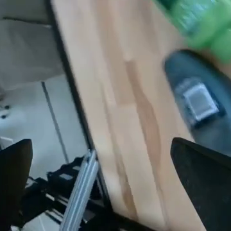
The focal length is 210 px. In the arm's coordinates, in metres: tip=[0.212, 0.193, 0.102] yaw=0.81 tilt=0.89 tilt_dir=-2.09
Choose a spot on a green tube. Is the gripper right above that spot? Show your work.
Green tube: pixel (203, 22)
Spot straight below the gripper: (191, 100)
Gap right in the picture ≈ -0.006 m, ignoring height (the point only appears right of the landing spot because of the viewpoint)
Gap up in the picture ≈ 0.054 m
Picture right, in the arm's axes = (cos(yaw), sin(yaw)) = (cos(0.81), sin(0.81)) = (0.689, 0.724)
Picture up, in the arm's axes = (-sin(yaw), cos(yaw)) = (-0.724, 0.689)
Move = gap right × picture right + gap up × picture up = -0.006 × (0.689, 0.724) + 0.054 × (-0.724, 0.689) = (-0.043, 0.033) m
New position = tip + move = (0.212, 0.193) + (-0.043, 0.033) = (0.169, 0.226) m
Distance to move = √((-0.043)² + 0.033²) = 0.054 m
Lined up (within 0.02 m)? 0.054 ≥ 0.02, so no
